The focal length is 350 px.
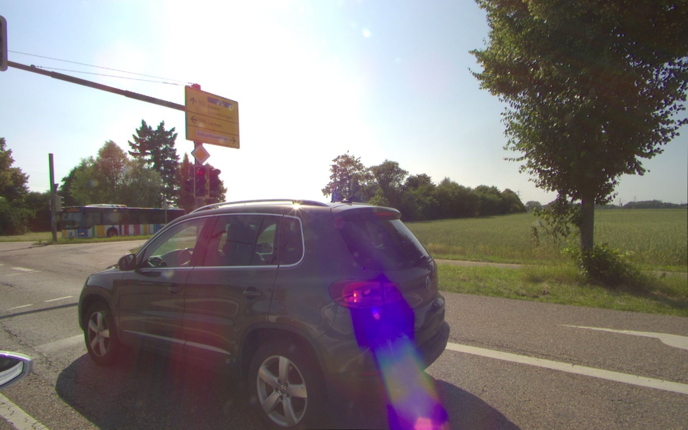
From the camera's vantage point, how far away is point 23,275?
33.4 feet

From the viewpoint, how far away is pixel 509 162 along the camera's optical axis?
9264 mm

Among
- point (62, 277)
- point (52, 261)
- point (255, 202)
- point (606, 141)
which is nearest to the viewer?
point (255, 202)

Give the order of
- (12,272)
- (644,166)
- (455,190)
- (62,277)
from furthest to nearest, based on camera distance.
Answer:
(455,190), (12,272), (62,277), (644,166)

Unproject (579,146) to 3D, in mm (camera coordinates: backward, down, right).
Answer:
(-7341, -1508, 4917)

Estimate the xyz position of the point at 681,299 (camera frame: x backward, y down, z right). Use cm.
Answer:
(-700, 149, 671)

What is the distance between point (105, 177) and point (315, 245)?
48492 millimetres

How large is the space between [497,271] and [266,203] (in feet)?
28.3

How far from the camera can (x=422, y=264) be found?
2.80m

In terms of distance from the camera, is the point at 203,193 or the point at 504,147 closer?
the point at 504,147

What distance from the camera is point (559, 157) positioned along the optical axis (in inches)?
313

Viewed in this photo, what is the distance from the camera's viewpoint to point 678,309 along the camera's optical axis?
6027mm

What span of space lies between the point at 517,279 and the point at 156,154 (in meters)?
65.5

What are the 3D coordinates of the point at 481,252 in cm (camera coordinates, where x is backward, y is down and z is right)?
(-1533, 128, 595)

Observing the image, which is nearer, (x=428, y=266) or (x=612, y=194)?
(x=428, y=266)

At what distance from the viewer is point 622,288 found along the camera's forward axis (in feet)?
24.7

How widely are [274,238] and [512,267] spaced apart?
36.5 feet

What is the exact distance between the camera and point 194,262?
9.67ft

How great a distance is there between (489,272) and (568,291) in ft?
8.40

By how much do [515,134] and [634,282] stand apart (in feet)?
14.2

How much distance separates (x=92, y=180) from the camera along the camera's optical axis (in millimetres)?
42719

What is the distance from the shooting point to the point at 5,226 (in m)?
48.5

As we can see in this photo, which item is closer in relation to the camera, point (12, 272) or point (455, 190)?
point (12, 272)
